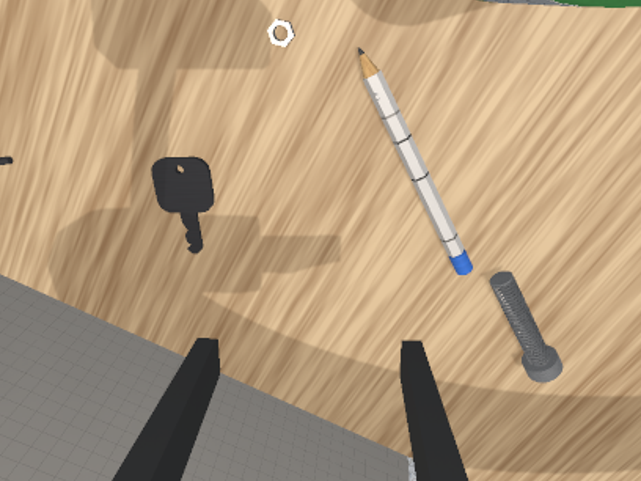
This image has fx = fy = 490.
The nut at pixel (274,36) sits 19.8cm from the camera.
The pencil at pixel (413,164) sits 21.2cm from the camera.
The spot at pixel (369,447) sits 75.2cm from the camera.
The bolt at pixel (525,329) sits 23.8cm from the camera.
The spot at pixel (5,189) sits 24.9cm from the camera.
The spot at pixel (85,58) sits 21.5cm from the camera.
